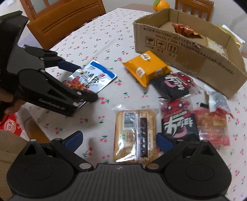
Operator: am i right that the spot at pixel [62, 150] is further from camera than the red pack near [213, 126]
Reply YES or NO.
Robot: NO.
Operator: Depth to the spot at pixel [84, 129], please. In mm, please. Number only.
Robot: 178
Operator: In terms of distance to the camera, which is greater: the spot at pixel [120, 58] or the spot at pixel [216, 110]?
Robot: spot at pixel [120, 58]
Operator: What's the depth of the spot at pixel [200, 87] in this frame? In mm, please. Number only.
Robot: 190
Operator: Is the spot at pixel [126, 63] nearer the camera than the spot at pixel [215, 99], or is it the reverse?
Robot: spot at pixel [215, 99]
